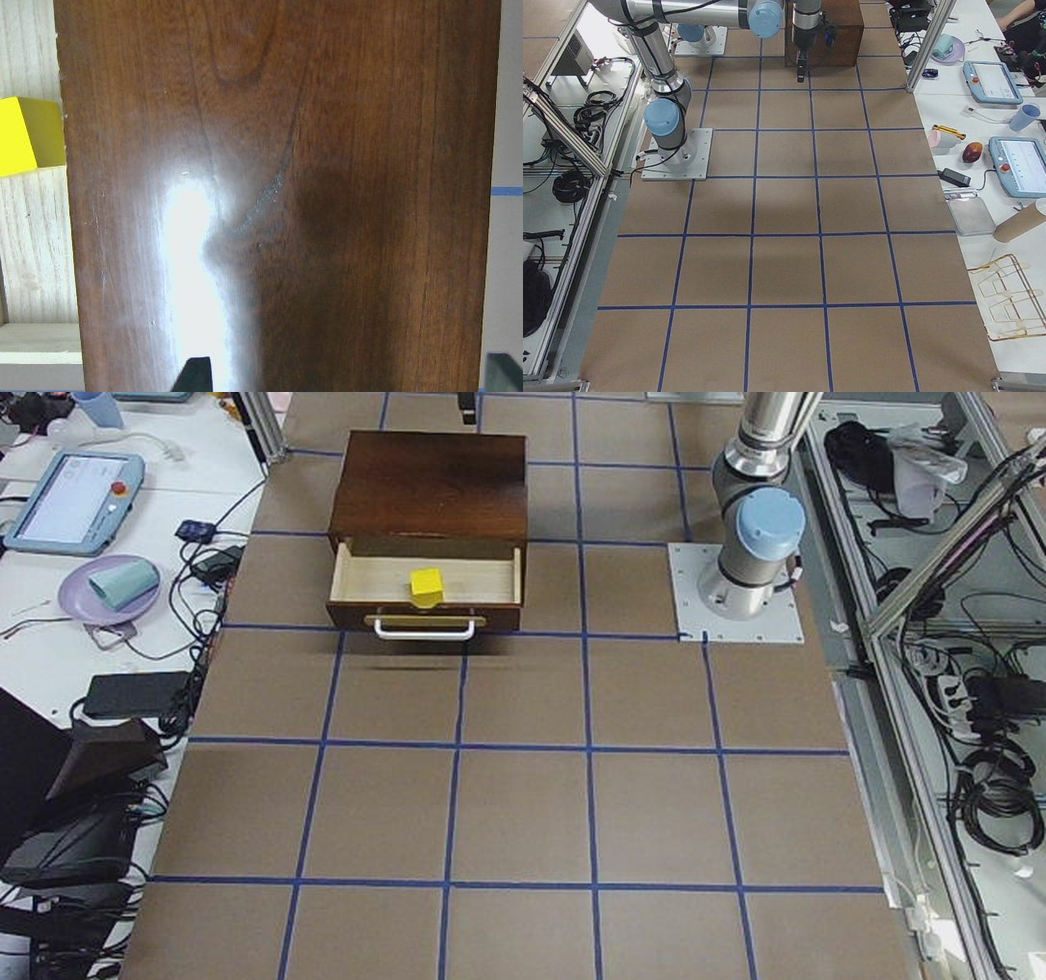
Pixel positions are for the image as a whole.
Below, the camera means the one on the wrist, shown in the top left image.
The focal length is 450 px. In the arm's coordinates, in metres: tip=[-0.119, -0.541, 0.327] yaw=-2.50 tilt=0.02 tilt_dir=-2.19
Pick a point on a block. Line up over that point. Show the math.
Block: pixel (30, 136)
Where the gripper would land: (328, 274)
Gap right in the image: about -0.202 m
Gap up in the image: about 0.094 m
Image right, in the arm's axes = (cos(yaw), sin(yaw)) = (cos(-2.50), sin(-2.50)) = (-0.801, -0.598)
Image up, in the arm's axes = (-sin(yaw), cos(yaw)) = (0.598, -0.801)
Move = gap right * image right + gap up * image up = -0.202 * (-0.801, -0.598) + 0.094 * (0.598, -0.801) = (0.218, 0.046) m
New position = tip + move = (-0.119, -0.541) + (0.218, 0.046) = (0.099, -0.495) m
Length of the move = sqrt(0.218^2 + 0.046^2) = 0.223 m
Lined up before moving (within 0.02 m)? 0.223 >= 0.02, so no
